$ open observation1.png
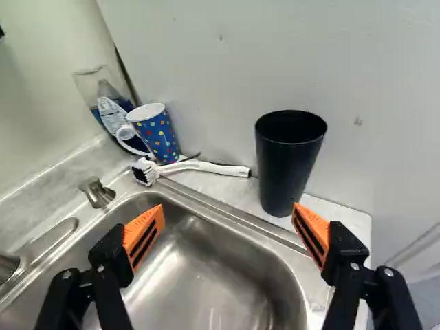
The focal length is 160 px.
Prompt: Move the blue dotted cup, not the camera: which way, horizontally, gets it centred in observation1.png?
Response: Right.

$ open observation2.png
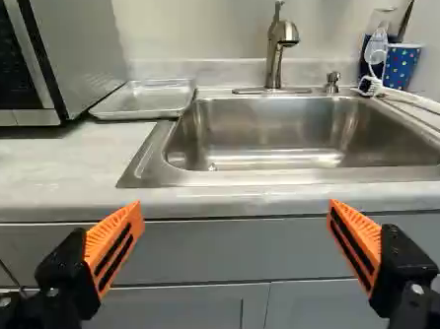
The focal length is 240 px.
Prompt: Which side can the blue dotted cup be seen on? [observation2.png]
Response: Right.

